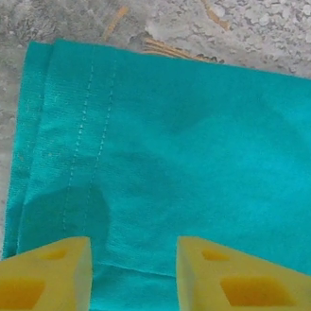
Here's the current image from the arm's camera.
Compared with the jaws, is the flat teal cloth near (247, 147) on the left or the right?
right
